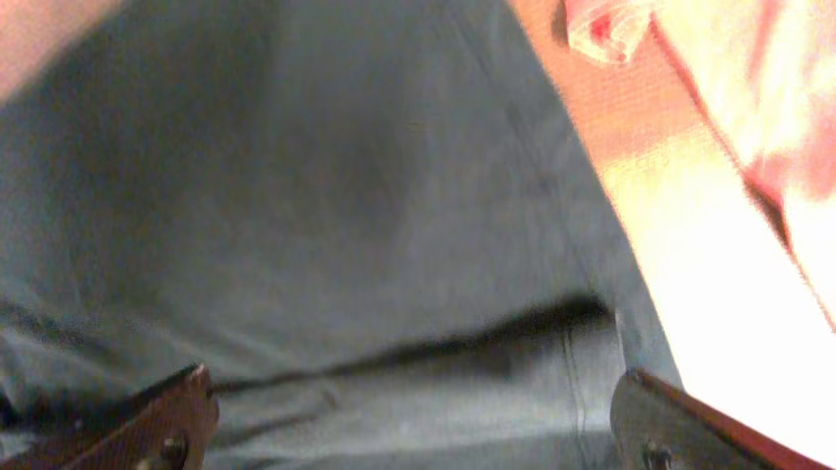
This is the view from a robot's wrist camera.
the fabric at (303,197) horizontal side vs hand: left
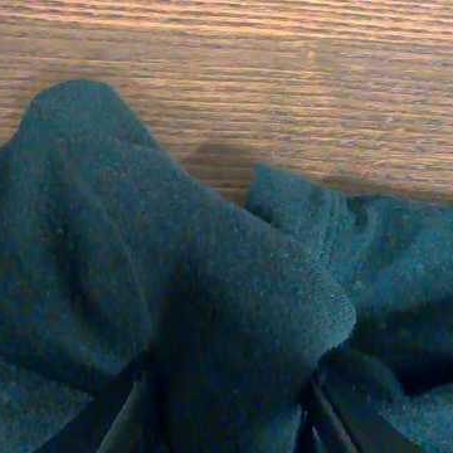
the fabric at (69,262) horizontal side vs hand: left
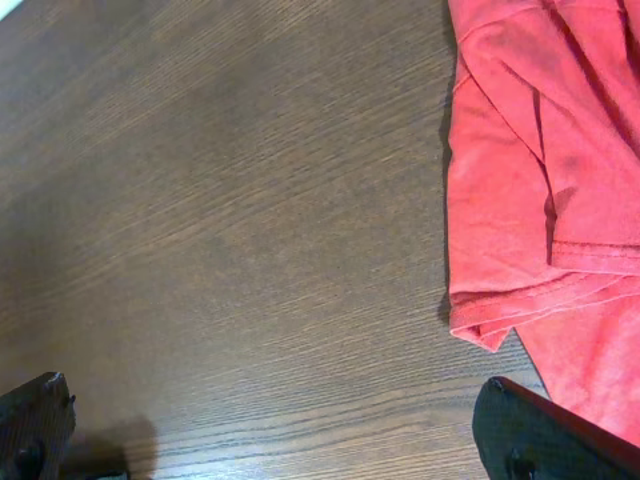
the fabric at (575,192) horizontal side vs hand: right
